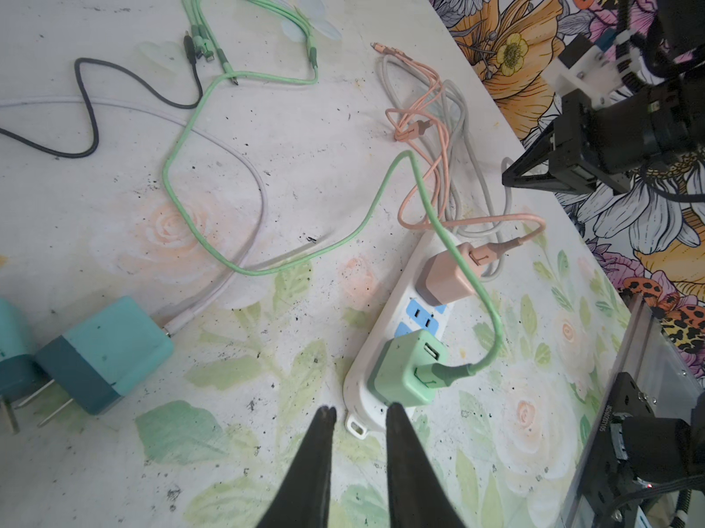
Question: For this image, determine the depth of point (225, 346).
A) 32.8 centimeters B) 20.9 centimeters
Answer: B)

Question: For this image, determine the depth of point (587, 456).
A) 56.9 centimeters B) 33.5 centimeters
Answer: B)

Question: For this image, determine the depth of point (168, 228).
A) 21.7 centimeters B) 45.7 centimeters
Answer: A)

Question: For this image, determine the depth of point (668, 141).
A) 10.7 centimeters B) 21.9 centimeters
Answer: B)

